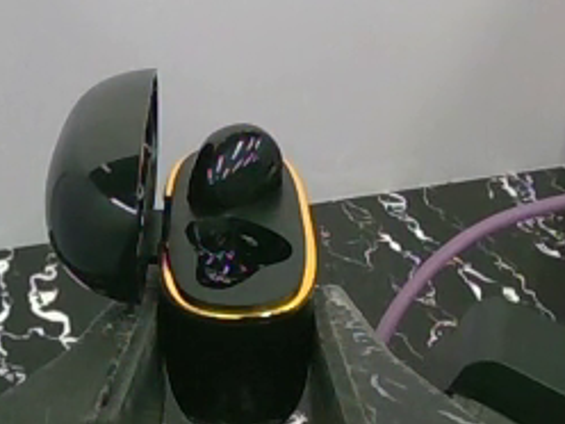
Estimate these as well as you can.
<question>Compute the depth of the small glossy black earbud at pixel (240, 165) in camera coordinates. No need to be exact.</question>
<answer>6 inches</answer>
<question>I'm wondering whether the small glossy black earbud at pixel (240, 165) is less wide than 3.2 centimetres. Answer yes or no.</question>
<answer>Yes</answer>
